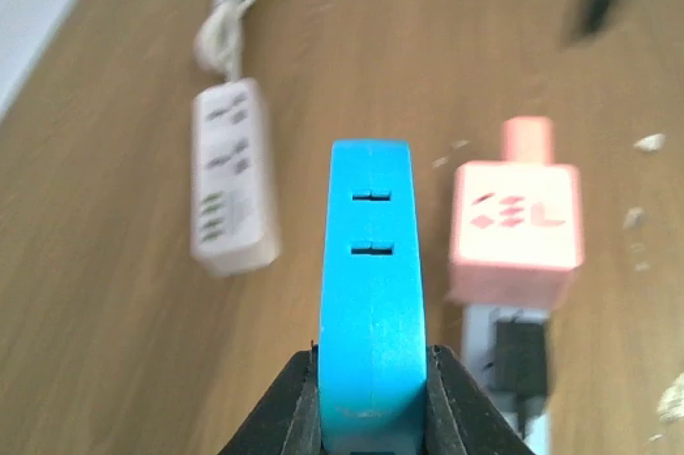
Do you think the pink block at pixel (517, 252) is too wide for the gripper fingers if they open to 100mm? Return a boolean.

False

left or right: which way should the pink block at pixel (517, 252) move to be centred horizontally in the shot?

Left

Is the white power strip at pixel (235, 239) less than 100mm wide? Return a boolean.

True

